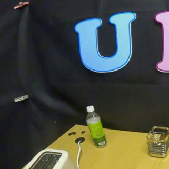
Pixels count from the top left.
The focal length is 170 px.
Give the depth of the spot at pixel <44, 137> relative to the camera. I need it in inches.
45.9
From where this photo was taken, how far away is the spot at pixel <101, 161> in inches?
25.3
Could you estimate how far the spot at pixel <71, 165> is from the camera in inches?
19.0
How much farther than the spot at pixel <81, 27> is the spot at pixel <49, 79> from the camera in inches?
8.2
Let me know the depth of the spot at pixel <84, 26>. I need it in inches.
34.3
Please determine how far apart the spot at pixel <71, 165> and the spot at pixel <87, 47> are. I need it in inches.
24.8
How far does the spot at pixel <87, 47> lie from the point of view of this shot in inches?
34.8
